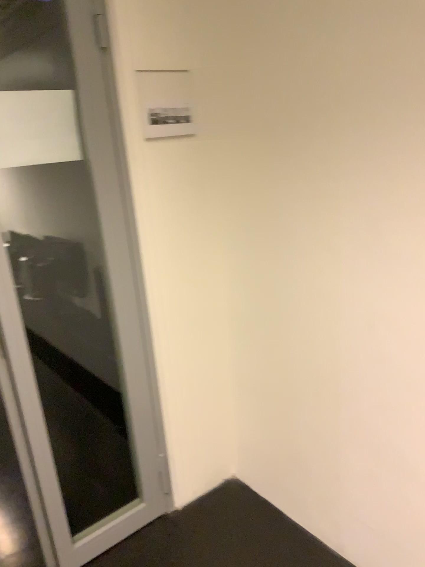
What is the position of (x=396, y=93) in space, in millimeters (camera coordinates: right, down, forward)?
(450, -448, 1153)

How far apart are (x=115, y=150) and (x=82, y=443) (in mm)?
1638

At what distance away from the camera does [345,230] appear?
1.35 meters

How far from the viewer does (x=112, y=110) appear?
5.03 ft

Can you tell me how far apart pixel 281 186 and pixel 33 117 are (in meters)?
0.79

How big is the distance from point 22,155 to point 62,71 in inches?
50.1

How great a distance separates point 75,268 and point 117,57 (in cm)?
154

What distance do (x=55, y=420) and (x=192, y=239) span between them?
1.58m

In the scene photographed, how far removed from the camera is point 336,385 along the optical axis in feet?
5.01

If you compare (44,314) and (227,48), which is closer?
(227,48)

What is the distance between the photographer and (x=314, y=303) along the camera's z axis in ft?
4.95

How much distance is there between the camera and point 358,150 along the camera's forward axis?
1.26m

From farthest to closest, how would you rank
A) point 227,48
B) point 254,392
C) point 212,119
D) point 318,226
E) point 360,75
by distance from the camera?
point 254,392, point 212,119, point 227,48, point 318,226, point 360,75

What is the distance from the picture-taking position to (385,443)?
4.72 feet

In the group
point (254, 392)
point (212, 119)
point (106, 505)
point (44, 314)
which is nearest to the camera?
point (212, 119)

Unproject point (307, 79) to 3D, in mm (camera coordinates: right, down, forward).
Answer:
(268, -551, 1322)

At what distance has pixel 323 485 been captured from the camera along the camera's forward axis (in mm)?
1690

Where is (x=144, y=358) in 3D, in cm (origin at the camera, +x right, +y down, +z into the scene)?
(-25, 31, 178)

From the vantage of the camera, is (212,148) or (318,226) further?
(212,148)

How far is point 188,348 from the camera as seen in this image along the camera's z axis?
191cm

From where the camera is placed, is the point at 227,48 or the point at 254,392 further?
the point at 254,392

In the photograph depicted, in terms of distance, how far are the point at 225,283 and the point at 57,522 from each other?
1.05 metres

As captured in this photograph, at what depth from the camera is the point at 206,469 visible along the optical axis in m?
2.07
